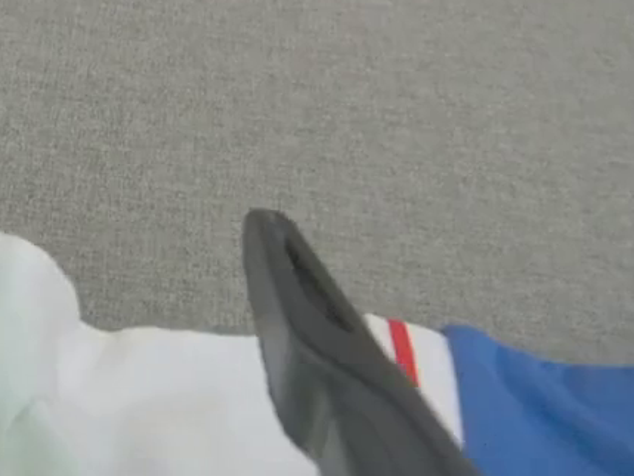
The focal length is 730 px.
dist the point at (x=253, y=138) to the point at (x=8, y=176) (centimetres) = 7
estimated depth of the point at (x=253, y=138) (centimetres) = 22
the point at (x=243, y=33) z distance from camera (centimetres) = 24
